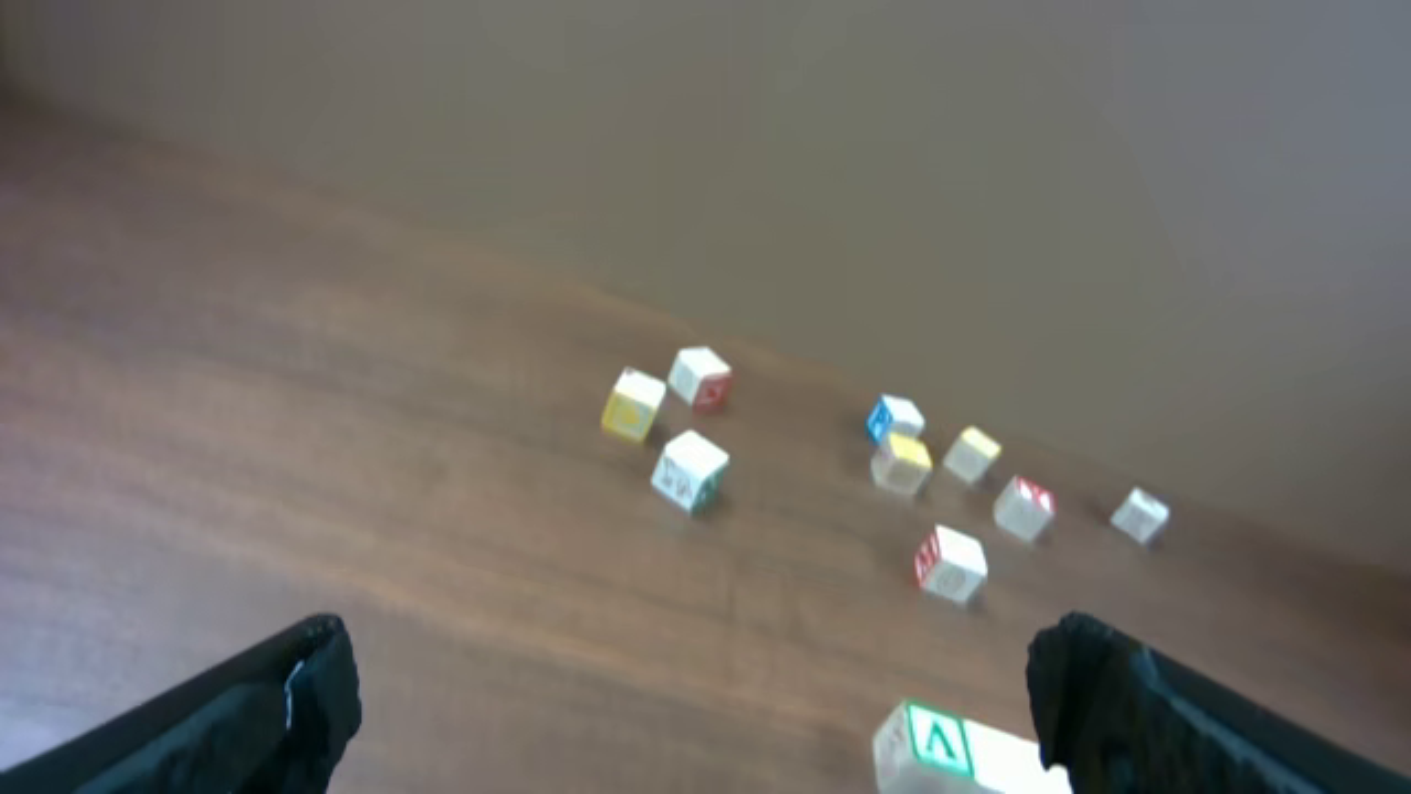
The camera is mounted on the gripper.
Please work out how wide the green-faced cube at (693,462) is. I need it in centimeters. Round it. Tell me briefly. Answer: A grasp on the green-faced cube at (693,462) requires a jaw opening of about 4cm.
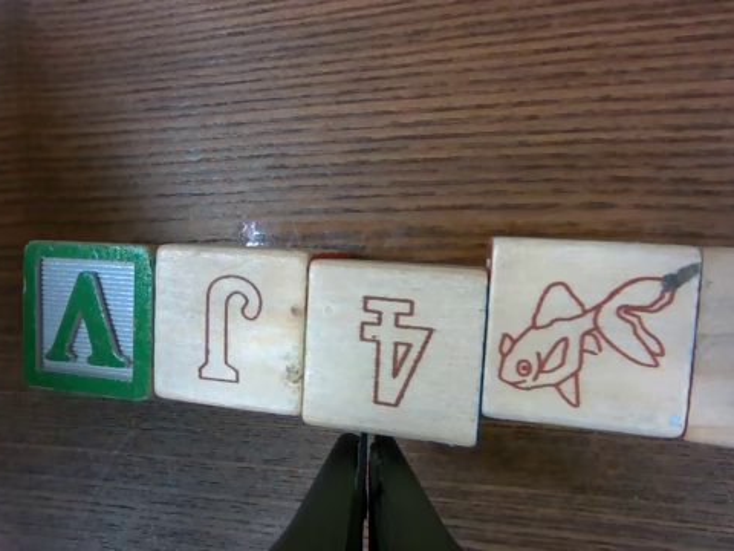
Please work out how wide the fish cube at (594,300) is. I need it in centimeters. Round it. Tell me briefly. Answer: A grasp on the fish cube at (594,300) requires a jaw opening of about 3cm.
